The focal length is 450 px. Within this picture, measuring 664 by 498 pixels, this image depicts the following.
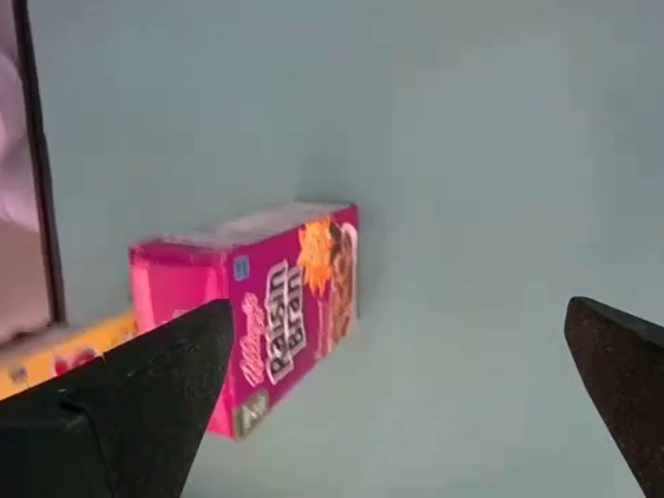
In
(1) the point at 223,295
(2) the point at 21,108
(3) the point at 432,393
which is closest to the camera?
(1) the point at 223,295

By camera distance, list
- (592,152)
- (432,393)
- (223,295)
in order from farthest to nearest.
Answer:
1. (432,393)
2. (592,152)
3. (223,295)

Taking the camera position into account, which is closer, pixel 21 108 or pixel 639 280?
pixel 639 280

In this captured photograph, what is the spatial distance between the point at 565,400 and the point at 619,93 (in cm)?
15.7

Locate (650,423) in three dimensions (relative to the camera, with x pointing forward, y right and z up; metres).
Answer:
(0.075, 0.057, -0.031)

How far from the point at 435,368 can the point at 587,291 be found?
0.094m

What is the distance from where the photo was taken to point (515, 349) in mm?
236

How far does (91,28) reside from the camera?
0.310m

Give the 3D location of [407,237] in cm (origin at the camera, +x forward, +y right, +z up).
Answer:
(24.9, 4.3, 0.7)

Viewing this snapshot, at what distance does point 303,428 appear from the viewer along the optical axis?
1.000ft

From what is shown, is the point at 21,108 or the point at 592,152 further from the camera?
the point at 21,108

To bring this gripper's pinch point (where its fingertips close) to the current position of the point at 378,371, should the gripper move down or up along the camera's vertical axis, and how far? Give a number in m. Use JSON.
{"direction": "down", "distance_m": 0.056}

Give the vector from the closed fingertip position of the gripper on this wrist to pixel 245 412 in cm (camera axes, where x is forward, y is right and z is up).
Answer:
(5.8, -5.0, -4.1)

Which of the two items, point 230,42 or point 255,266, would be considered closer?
point 255,266

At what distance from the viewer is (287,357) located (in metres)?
0.190

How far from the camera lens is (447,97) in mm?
226

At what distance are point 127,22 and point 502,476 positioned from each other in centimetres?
36.4

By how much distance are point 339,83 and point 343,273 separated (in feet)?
0.343

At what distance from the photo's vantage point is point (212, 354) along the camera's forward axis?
9.7 centimetres

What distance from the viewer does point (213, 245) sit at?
16.3cm

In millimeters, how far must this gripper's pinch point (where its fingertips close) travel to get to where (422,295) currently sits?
148

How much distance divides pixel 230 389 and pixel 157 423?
0.084 metres

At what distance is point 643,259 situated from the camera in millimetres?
202

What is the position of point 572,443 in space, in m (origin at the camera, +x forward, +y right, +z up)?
(0.232, 0.131, -0.106)

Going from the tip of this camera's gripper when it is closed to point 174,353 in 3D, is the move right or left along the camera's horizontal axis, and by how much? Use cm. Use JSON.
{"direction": "left", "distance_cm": 4.7}

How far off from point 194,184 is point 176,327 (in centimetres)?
22.6

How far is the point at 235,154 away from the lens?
0.284 m
